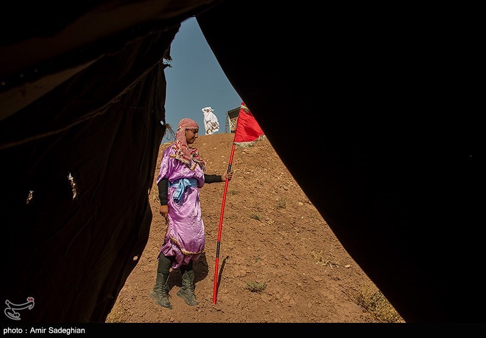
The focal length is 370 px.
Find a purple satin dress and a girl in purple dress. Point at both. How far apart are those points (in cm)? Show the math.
Purple satin dress: pixel (182, 213), depth ≈ 296.8 cm
Girl in purple dress: pixel (181, 213), depth ≈ 296.8 cm
Offset in the image plane ≈ 1.0 cm
Depth offset = 296.8 − 296.8 = 0.0 cm
Distance = √(offset in the image plane² + depth offset²) = √(1.0² + 0.0²) = 1.0 cm
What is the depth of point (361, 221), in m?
1.15
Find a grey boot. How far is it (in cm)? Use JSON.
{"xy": [188, 288], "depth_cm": 315.3}
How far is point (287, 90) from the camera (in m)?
1.15
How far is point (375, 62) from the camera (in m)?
1.08
